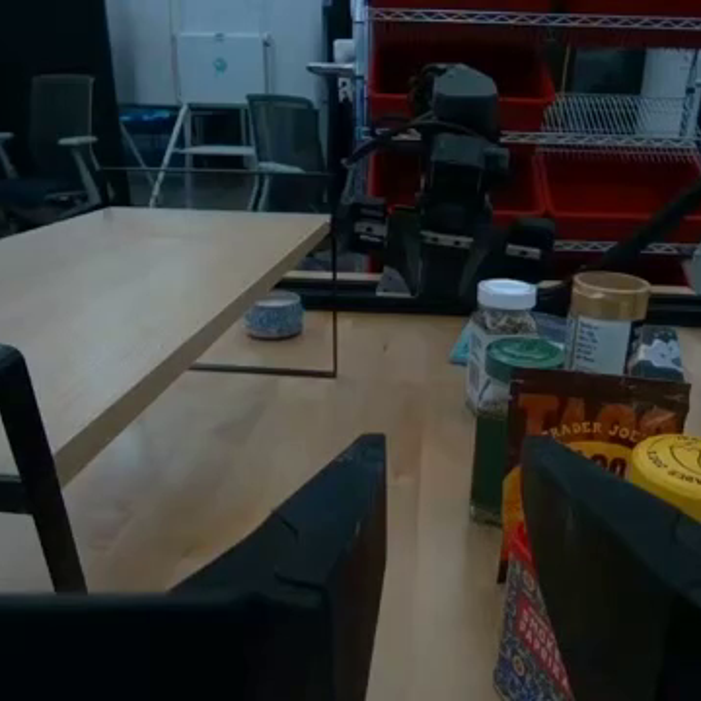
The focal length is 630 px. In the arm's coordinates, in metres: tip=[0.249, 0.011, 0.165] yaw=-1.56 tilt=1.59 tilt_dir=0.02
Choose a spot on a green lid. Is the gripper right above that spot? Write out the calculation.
Green lid: pixel (536, 353)
Going straight down, the gripper lands: below the picture
Error right in the picture ≈ 0.065 m
Error up in the picture ≈ 0.240 m
Picture right, in the arm's axes = (cos(yaw), sin(yaw)) = (cos(-1.56), sin(-1.56)) = (0.011, -1.000)
Picture up, in the arm's axes = (-sin(yaw), cos(yaw)) = (1.000, 0.011)
Move = error right × picture right + error up × picture up = 0.065 × (0.011, -1.000) + 0.240 × (1.000, 0.011) = (0.241, -0.062) m
Goal = tip + move = (0.249, 0.011) + (0.241, -0.062) = (0.490, -0.051) m
Distance to move = √(0.241² + (-0.062)²) = 0.249 m
Lined up (within 0.02 m)? 0.249 ≥ 0.02, so no
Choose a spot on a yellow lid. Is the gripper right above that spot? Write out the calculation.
Yellow lid: pixel (692, 470)
Going straight down, the gripper lands: below the picture
Error right in the picture ≈ 0.100 m
Error up in the picture ≈ 0.115 m
Picture right, in the arm's axes = (cos(yaw), sin(yaw)) = (cos(-1.56), sin(-1.56)) = (0.011, -1.000)
Picture up, in the arm's axes = (-sin(yaw), cos(yaw)) = (1.000, 0.011)
Move = error right × picture right + error up × picture up = 0.100 × (0.011, -1.000) + 0.115 × (1.000, 0.011) = (0.116, -0.099) m
Goal = tip + move = (0.249, 0.011) + (0.116, -0.099) = (0.365, -0.088) m
Distance to move = √(0.116² + (-0.099)²) = 0.153 m
Lined up (within 0.02 m)? 0.153 ≥ 0.02, so no
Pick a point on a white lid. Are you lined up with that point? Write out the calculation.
White lid: pixel (509, 295)
Going straight down, the gripper lands: below the picture
Error right in the picture ≈ 0.067 m
Error up in the picture ≈ 0.361 m
Picture right, in the arm's axes = (cos(yaw), sin(yaw)) = (cos(-1.56), sin(-1.56)) = (0.011, -1.000)
Picture up, in the arm's axes = (-sin(yaw), cos(yaw)) = (1.000, 0.011)
Move = error right × picture right + error up × picture up = 0.067 × (0.011, -1.000) + 0.361 × (1.000, 0.011) = (0.362, -0.063) m
Goal = tip + move = (0.249, 0.011) + (0.362, -0.063) = (0.611, -0.052) m
Distance to move = √(0.362² + (-0.063)²) = 0.367 m
Lined up (within 0.02 m)? 0.367 ≥ 0.02, so no
